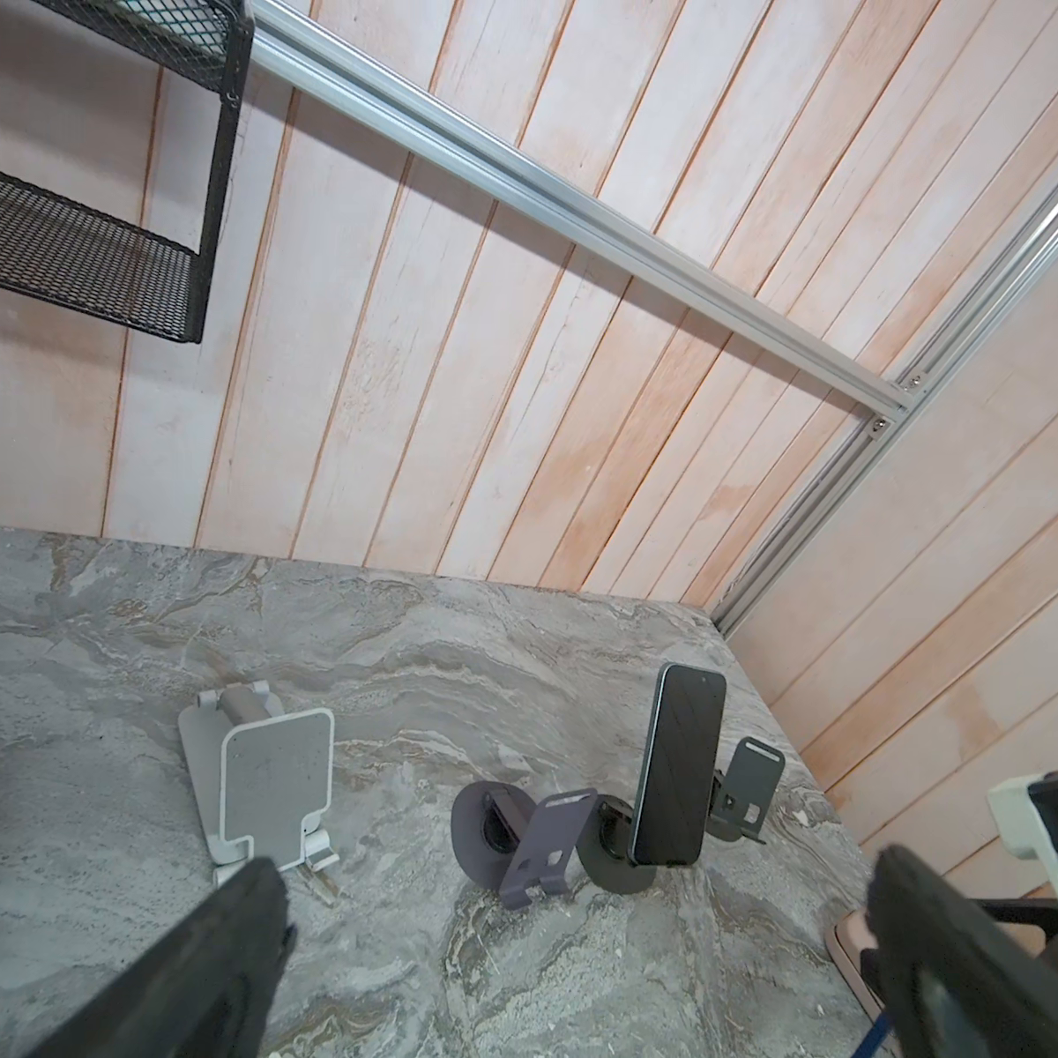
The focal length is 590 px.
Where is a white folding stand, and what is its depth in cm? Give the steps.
Position in the image: (261, 755)
Edges: (194, 789), (332, 768)
Apparent size = √((332 - 194)² + (789 - 768)²) = 140 px
True size ≈ 9.1 cm
Distance = focal length × true size / apparent size = 590 × 9.1 / 140 = 38.4 cm
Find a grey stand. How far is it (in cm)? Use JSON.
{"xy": [532, 861], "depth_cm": 41.7}
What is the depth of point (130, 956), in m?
0.314
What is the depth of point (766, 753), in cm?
57.7
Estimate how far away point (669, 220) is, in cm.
51.8
